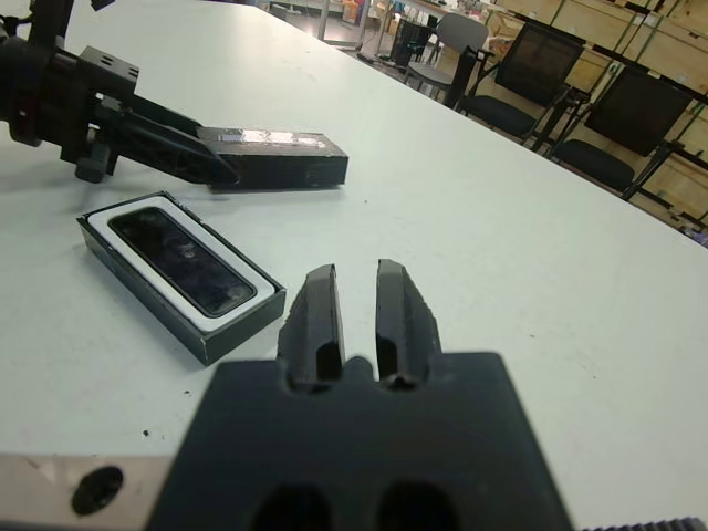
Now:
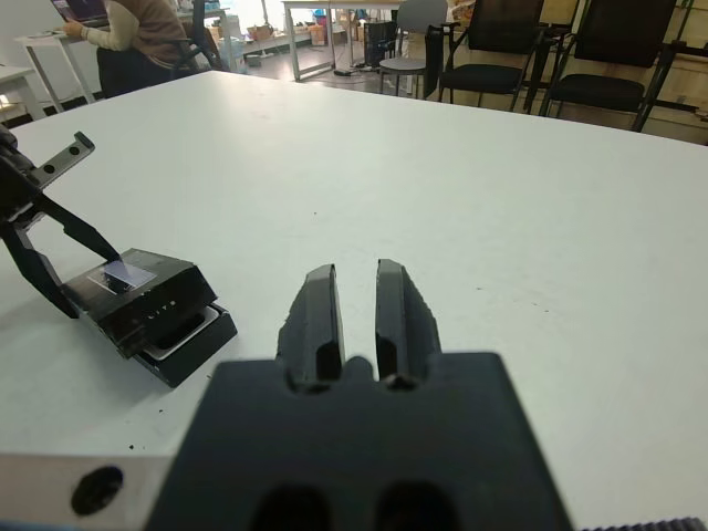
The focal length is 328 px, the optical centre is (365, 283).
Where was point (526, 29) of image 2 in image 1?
[550, 83]
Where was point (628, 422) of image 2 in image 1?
out of view
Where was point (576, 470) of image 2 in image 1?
out of view
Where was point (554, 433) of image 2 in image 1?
out of view
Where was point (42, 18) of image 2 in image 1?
out of view
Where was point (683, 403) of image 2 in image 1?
out of view
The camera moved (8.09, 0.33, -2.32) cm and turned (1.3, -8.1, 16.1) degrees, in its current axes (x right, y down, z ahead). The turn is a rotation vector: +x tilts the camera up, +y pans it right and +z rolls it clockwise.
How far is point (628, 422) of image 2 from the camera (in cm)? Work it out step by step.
Same point in image 1: out of view, so can't triangulate
Estimated depth ≈ 15.1 cm
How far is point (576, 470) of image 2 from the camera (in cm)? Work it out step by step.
Same point in image 1: out of view, so can't triangulate
Estimated depth ≈ 13.9 cm
